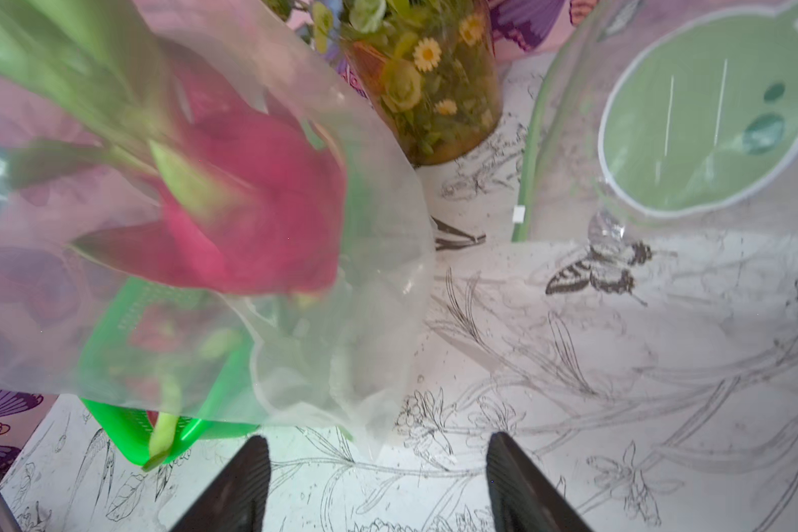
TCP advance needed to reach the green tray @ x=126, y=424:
5.8 in
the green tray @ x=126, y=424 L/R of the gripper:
left
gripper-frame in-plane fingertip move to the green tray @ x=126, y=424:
left by 8.8 in, then down by 6.7 in
